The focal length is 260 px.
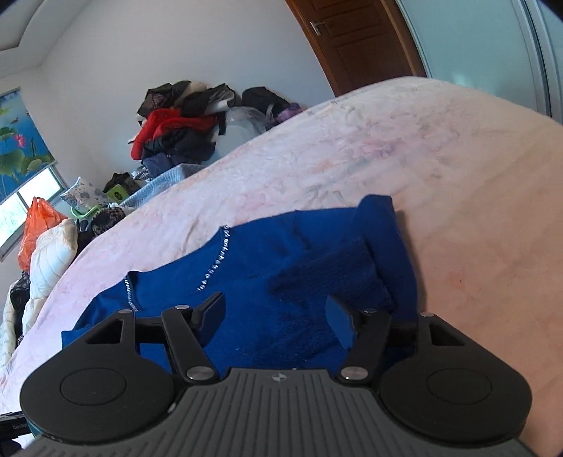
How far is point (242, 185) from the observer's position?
0.404 m

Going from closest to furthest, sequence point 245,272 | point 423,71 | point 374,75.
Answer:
point 245,272
point 423,71
point 374,75

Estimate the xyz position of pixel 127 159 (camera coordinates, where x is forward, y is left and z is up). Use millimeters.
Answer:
(2370, 1616, 803)

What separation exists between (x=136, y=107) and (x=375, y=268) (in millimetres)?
2702

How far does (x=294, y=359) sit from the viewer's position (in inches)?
4.88

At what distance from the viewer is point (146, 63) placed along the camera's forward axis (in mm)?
1801

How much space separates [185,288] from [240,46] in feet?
7.319

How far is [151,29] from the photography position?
63.19 inches

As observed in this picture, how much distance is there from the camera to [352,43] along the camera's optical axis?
1.680m

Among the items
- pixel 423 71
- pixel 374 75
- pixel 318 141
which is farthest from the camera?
pixel 374 75

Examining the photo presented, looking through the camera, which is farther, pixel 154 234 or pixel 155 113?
pixel 155 113

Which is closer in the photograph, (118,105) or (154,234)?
(154,234)

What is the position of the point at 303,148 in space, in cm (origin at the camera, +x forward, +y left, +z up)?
(40.4, -3.9, 13.8)

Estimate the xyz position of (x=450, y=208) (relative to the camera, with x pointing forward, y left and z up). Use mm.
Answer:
(164, -126, 19)

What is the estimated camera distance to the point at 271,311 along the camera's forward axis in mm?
154

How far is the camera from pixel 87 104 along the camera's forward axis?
77.82 inches

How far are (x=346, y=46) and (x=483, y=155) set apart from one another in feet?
7.067

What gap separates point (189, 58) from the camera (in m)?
1.808

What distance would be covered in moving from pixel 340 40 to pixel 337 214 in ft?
7.201

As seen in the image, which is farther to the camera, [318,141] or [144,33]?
[144,33]

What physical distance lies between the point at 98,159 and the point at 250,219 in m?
3.008

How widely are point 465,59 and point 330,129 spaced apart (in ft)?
2.354

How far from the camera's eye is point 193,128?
165.5 centimetres
